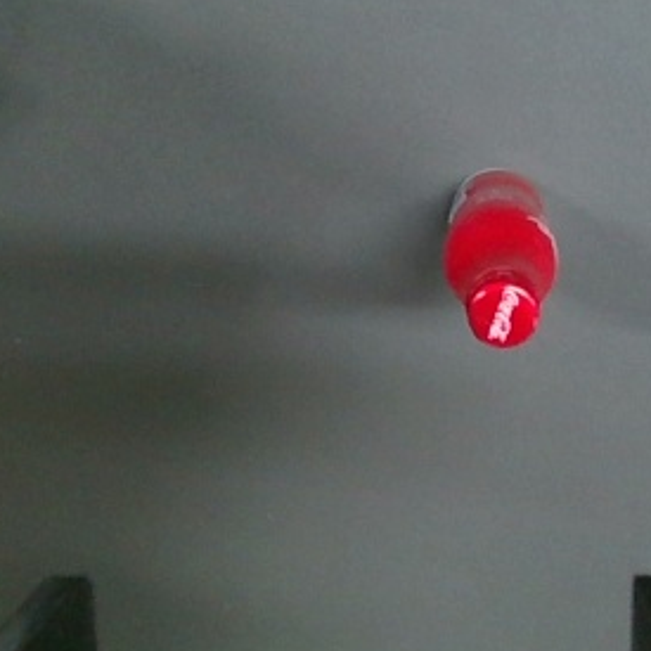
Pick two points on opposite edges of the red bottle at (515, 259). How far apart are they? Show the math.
Physical size ≈ 5.0 cm
Edges: (443, 259), (557, 259)
Size in pixels = 557 - 443 = 114 px
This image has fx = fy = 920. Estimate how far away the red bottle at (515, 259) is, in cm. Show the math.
Distance = focal length · physical size / size in pixels = 920 · 5.0 / 114 = 40.4 cm
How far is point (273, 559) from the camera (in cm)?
60.0
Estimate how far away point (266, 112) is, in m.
0.520
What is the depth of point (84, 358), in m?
0.569
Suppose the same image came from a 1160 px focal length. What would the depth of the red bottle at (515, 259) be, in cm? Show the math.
Distance = focal length · physical size / size in pixels = 1160 · 5.0 / 114 = 50.9 cm
